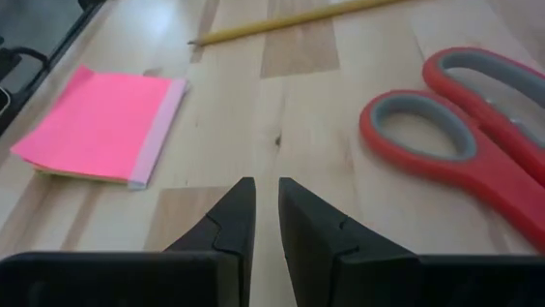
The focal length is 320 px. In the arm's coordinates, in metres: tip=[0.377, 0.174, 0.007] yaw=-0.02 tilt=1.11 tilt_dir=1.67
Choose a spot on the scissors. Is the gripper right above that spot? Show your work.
Scissors: pixel (497, 167)
Going straight down, the gripper lands at: (278, 221)
Gap right in the image ~ 0.080 m
Gap up in the image ~ 0.006 m
Image right, in the arm's axes = (cos(yaw), sin(yaw)) = (cos(-0.02), sin(-0.02)) = (1.000, -0.020)
Image up, in the arm's axes = (-sin(yaw), cos(yaw)) = (0.020, 1.000)
Move = gap right * image right + gap up * image up = 0.080 * (1.000, -0.020) + 0.006 * (0.020, 1.000) = (0.080, 0.004) m
Target = tip + move = (0.377, 0.174) + (0.080, 0.004) = (0.457, 0.178) m
Distance to move = sqrt(0.080**2 + 0.004**2) = 0.080 m
Lined up (within 0.02 m)? 0.080 >= 0.02, so no
